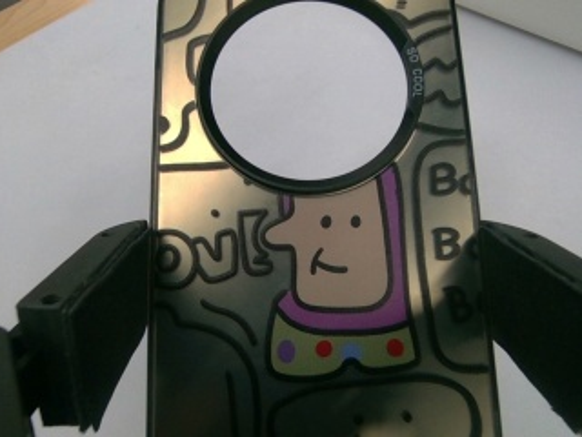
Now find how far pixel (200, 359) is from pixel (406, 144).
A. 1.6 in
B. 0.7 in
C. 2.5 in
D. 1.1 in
C.
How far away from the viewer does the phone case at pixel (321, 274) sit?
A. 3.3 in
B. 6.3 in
A.
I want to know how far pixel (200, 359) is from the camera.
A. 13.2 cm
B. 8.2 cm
B.
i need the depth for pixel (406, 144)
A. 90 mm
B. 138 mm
A.
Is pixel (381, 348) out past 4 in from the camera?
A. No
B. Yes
A.
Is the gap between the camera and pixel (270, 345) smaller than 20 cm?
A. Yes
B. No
A.
